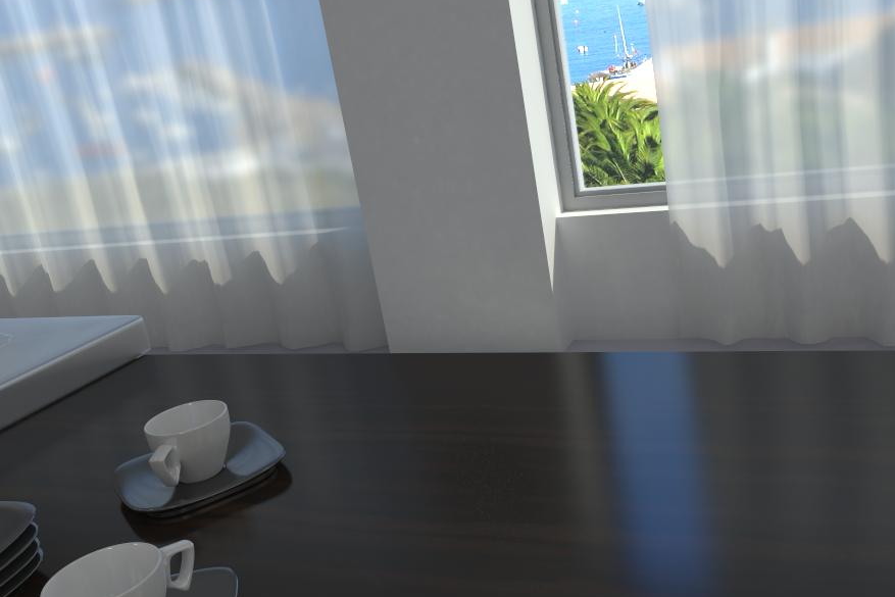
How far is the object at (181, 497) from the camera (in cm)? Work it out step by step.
Edges: (119, 498), (279, 442)
True span ≈ 16.6 cm
Span in the image = √((279 − 119)² + (498 − 442)²) = 170 px
Focal length ≈ 910 px
Distance = focal length × true span ÷ span in the image = 910 × 16.6 ÷ 170 = 88.9 cm
